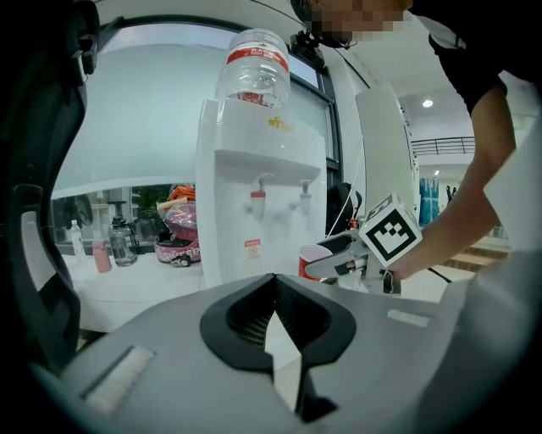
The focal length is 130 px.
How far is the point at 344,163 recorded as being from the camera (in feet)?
3.790

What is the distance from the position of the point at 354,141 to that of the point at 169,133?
1.516 meters

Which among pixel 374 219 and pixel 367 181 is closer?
pixel 374 219

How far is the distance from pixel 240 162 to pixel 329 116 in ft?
5.156

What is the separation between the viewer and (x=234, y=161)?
0.611 ft

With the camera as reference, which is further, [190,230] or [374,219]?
[190,230]

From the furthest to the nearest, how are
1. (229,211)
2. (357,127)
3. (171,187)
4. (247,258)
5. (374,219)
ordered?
(357,127) → (171,187) → (247,258) → (229,211) → (374,219)

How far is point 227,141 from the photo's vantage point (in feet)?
0.555

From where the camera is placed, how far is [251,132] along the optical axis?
0.184 metres

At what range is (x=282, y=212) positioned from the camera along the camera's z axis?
0.270 m

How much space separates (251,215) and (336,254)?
0.542 feet

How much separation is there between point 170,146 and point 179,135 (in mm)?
86

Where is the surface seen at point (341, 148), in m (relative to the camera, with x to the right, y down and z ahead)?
(0.740, -0.713, 1.158)

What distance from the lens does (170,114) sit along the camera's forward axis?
0.526 meters

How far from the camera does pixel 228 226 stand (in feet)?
0.689

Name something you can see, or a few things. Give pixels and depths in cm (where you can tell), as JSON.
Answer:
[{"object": "cup", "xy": [311, 259]}, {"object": "dispenser", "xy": [259, 212], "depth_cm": 19.7}]

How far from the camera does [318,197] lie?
0.302 m

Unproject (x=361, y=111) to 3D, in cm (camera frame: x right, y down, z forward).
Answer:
(90.4, -105.8, 91.3)
